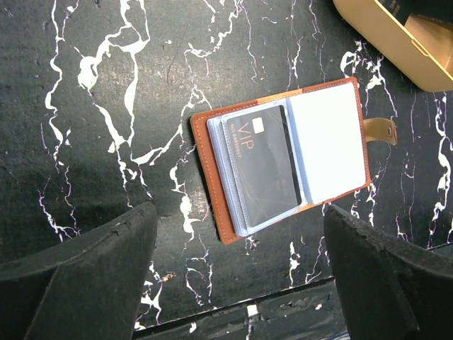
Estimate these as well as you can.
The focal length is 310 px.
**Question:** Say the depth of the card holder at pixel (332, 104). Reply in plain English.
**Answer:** In camera coordinates, the card holder at pixel (332, 104) has a depth of 260 mm.

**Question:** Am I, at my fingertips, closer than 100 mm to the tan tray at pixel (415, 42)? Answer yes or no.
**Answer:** No

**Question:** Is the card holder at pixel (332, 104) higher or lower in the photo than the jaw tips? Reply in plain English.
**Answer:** In the photo, the card holder at pixel (332, 104) appears higher than the jaw tips.

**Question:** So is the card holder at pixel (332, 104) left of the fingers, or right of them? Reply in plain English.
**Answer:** Measured against the claw, the card holder at pixel (332, 104) lies right.

